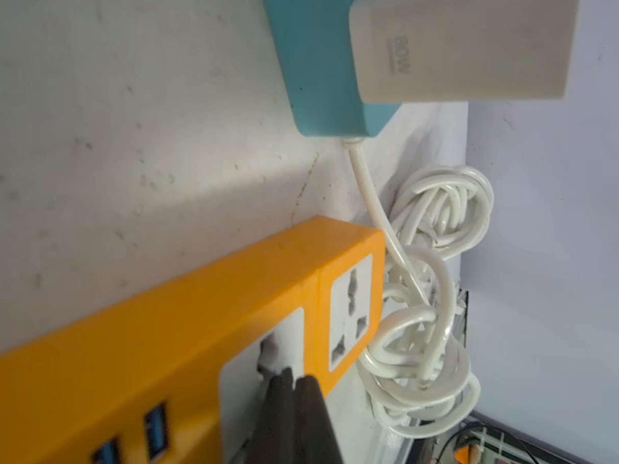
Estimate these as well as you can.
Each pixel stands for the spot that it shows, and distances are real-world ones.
pixel <116, 181> ↔ pixel <226, 381> distance ... 5 centimetres
pixel <425, 50> depth estimate ... 10 centimetres
range delta pixel <574, 460> minus pixel <36, 29> ... 57 centimetres
pixel <232, 106> depth value ... 11 centimetres
camera-to-pixel <444, 47> distance ... 9 centimetres
